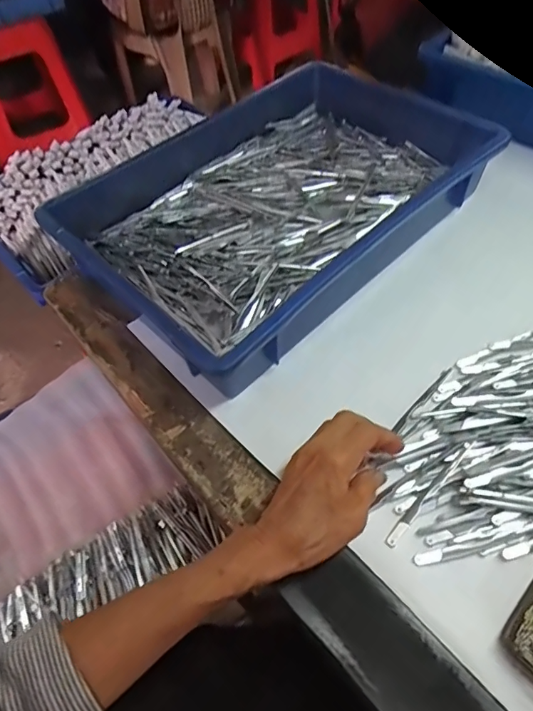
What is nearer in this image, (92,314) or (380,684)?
(380,684)

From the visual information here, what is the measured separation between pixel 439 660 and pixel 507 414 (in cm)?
18.5

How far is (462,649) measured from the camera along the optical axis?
29.1cm

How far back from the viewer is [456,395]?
1.292ft

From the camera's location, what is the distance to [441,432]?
0.373 meters

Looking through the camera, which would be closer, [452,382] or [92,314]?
[452,382]

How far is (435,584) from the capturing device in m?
0.316

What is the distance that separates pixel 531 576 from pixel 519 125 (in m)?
0.559

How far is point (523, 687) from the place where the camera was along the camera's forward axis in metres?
0.283

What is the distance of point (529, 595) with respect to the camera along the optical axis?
31.2 cm

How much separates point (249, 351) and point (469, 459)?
0.604ft

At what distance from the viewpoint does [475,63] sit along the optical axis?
614 mm

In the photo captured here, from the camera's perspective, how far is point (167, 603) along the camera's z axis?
279 mm

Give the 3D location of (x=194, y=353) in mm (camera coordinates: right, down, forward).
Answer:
(-56, -1, 362)

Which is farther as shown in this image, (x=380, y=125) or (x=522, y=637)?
(x=380, y=125)

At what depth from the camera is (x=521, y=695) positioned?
0.918 feet

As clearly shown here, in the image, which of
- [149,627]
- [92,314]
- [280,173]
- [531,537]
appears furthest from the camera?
[280,173]

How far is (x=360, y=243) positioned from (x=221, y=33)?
1.678 metres

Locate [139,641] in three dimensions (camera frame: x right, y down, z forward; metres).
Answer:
(-0.075, 0.168, 0.276)

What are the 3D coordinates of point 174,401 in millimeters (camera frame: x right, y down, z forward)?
(-80, 40, 411)

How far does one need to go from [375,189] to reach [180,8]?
1421 millimetres

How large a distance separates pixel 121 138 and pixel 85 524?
56.3 cm

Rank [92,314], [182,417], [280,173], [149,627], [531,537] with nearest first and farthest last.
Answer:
[149,627] → [531,537] → [182,417] → [92,314] → [280,173]
